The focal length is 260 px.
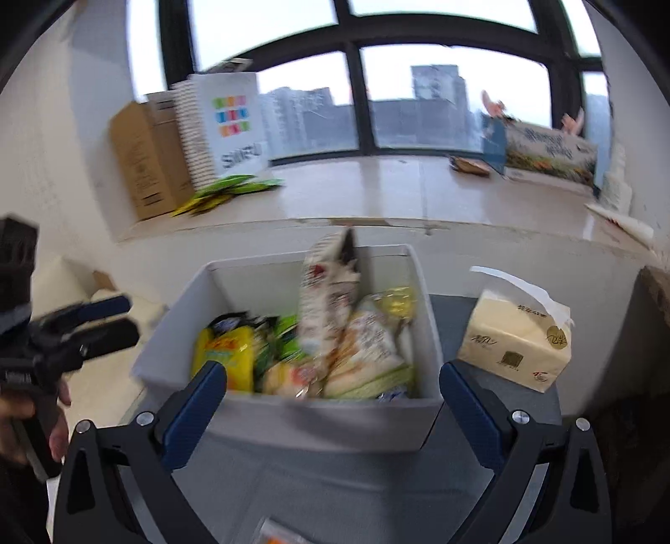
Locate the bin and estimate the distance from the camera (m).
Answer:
[293, 418], 0.177 m

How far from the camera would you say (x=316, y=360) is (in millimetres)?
248

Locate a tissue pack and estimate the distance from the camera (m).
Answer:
(514, 347), 0.221 m

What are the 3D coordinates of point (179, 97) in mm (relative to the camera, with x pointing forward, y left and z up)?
(496, 437, 559)

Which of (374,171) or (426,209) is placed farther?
(374,171)

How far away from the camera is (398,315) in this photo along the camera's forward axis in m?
0.285

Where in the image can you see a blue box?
(539,151)

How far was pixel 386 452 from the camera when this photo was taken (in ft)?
0.727

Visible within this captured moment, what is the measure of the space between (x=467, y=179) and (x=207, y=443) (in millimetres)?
670

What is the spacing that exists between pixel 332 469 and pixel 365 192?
44.3 centimetres

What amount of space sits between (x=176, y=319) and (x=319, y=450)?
22.7 cm

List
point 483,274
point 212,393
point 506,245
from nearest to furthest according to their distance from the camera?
point 212,393 < point 483,274 < point 506,245

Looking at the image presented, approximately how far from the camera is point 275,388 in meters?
0.244

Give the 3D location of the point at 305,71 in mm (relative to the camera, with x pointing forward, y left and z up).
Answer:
(665, 87, 766)

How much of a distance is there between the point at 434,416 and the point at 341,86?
3.077ft

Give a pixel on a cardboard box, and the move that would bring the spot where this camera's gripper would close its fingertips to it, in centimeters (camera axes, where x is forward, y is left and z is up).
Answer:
(146, 158), offset (41.5, 54.4, 42.3)

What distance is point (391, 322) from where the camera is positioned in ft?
0.884

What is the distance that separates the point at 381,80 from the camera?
62.4cm

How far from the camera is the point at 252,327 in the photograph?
324mm

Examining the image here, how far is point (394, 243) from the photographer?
14.42 inches

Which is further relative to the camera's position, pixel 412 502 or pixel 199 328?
pixel 199 328
